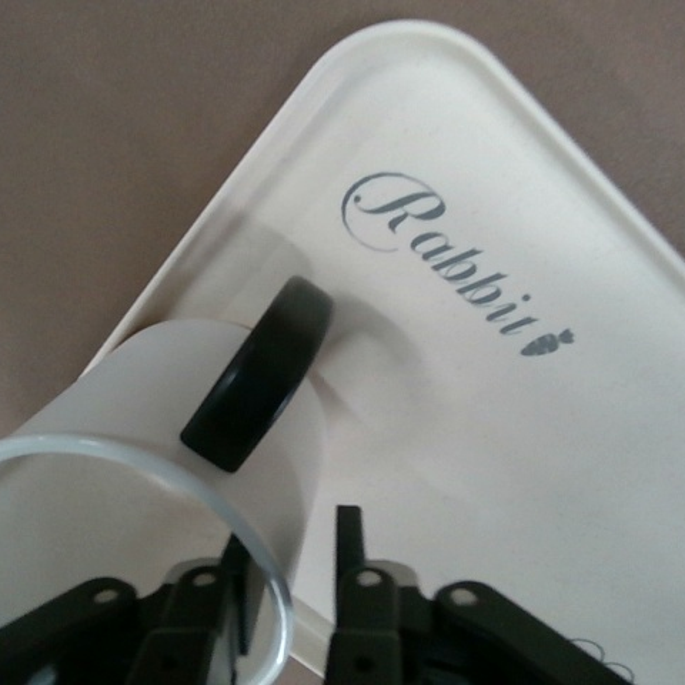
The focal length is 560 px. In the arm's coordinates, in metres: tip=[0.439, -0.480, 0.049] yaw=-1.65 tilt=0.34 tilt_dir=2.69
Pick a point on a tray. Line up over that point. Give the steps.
Tray: at (555, 420)
Spot straight below the gripper: (299, 557)
Gap right in the picture ~ 0.081 m
Gap up in the picture ~ 0.023 m
Picture right, in the arm's axes = (cos(yaw), sin(yaw)) = (cos(-1.65), sin(-1.65)) = (-0.079, -0.997)
Picture up, in the arm's axes = (-sin(yaw), cos(yaw)) = (0.997, -0.079)
Move = gap right * picture right + gap up * picture up = 0.081 * (-0.079, -0.997) + 0.023 * (0.997, -0.079) = (0.017, -0.083) m
Target = tip + move = (0.439, -0.480) + (0.017, -0.083) = (0.456, -0.563) m
Distance to move = sqrt(0.017**2 + (-0.083)**2) = 0.085 m
Lined up before the move (within 0.02 m)? 0.085 >= 0.02, so no
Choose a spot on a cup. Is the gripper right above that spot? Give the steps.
Cup: at (96, 491)
Spot straight below the gripper: (299, 557)
Gap right in the picture ~ -0.068 m
Gap up in the picture ~ 0.011 m
Picture right, in the arm's axes = (cos(yaw), sin(yaw)) = (cos(-1.65), sin(-1.65)) = (-0.079, -0.997)
Picture up, in the arm's axes = (-sin(yaw), cos(yaw)) = (0.997, -0.079)
Move = gap right * picture right + gap up * picture up = -0.068 * (-0.079, -0.997) + 0.011 * (0.997, -0.079) = (0.016, 0.067) m
Target = tip + move = (0.439, -0.480) + (0.016, 0.067) = (0.455, -0.413) m
Distance to move = sqrt(0.016**2 + 0.067**2) = 0.069 m
Lined up (within 0.02 m)? 0.069 >= 0.02, so no
